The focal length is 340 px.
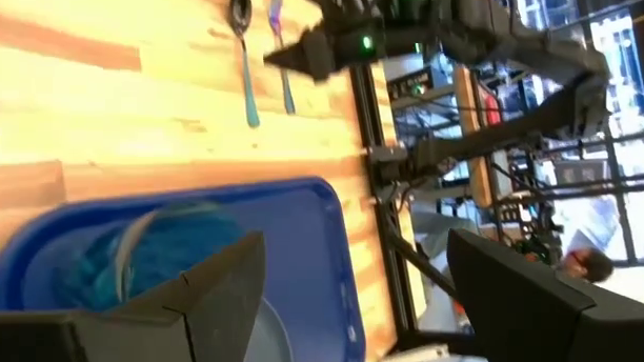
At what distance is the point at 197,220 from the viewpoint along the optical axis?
0.229 m

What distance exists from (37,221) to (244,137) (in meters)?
0.260

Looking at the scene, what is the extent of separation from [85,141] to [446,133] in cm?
302.6

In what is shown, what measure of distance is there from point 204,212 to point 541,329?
0.209 m

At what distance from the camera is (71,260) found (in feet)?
0.950

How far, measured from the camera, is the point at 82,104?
1.049 ft

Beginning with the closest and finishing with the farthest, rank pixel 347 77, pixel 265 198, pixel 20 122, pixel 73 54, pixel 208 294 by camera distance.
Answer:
1. pixel 208 294
2. pixel 20 122
3. pixel 73 54
4. pixel 265 198
5. pixel 347 77

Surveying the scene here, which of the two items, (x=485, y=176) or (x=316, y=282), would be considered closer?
(x=316, y=282)

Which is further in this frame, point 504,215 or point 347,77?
point 504,215

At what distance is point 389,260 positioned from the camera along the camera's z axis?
0.737 meters

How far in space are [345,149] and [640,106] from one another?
423.4cm

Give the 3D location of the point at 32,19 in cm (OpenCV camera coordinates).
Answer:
(-25.3, -14.1, 30.0)

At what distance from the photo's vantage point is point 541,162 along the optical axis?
266.3 centimetres

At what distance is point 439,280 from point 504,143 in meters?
0.289

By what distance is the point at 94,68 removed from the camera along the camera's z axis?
333 mm

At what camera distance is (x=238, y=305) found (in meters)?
0.080

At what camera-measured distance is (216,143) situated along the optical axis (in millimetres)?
436

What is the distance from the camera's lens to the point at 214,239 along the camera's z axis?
0.235m

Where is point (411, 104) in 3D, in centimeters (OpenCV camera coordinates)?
(59.4, -50.4, 225.0)

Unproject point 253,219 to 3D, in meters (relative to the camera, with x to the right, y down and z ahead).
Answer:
(-0.094, 0.052, 0.464)

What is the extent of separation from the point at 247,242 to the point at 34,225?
25.9cm

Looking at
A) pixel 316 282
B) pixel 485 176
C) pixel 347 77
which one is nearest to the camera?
pixel 316 282

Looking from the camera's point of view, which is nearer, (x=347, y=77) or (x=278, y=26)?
(x=278, y=26)
